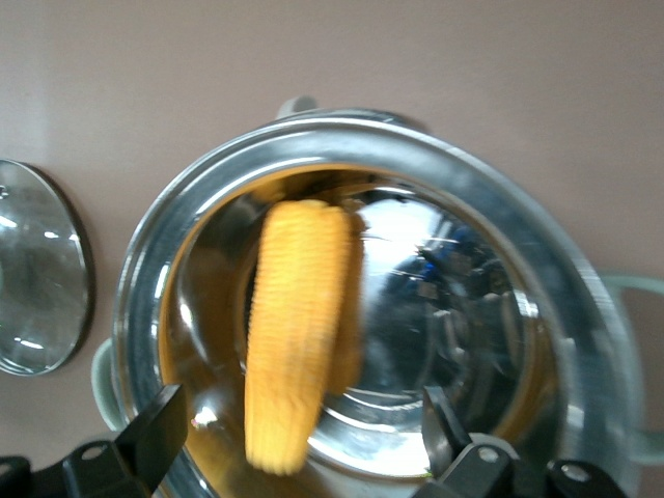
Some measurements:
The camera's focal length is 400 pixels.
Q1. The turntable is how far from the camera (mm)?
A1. not in this picture

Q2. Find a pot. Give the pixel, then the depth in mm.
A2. <497, 206>, 163 mm

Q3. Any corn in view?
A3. yes

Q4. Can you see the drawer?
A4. no

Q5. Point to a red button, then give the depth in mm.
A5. red button not found

